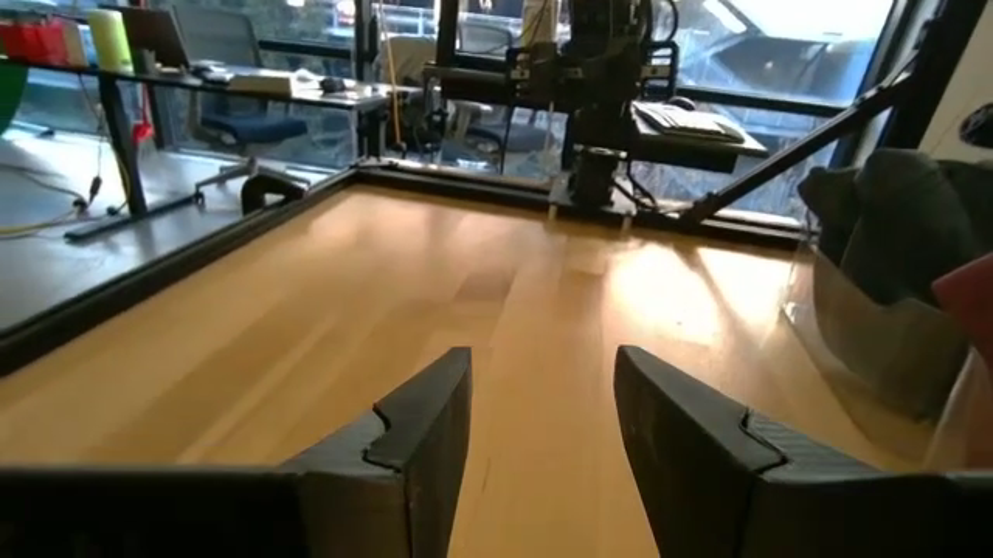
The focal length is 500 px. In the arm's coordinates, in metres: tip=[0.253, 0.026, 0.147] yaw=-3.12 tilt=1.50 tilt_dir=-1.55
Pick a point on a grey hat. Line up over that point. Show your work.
Grey hat: at (899, 233)
Going straight down, the gripper lands: below the picture
Offset right in the picture ≈ 0.291 m
Offset up in the picture ≈ 0.266 m
Picture right, in the arm's axes = (cos(yaw), sin(yaw)) = (cos(-3.12), sin(-3.12)) = (-1.000, -0.022)
Picture up, in the arm's axes = (-sin(yaw), cos(yaw)) = (0.022, -1.000)
Move = offset right · picture right + offset up · picture up = 0.291 · (-1.000, -0.022) + 0.266 · (0.022, -1.000) = (-0.285, -0.272) m
New position = tip + move = (0.253, 0.026) + (-0.285, -0.272) = (-0.032, -0.246) m
Distance to move = √((-0.285)² + (-0.272)²) = 0.394 m
Lined up before the move (within 0.02 m)? 0.394 ≥ 0.02, so no
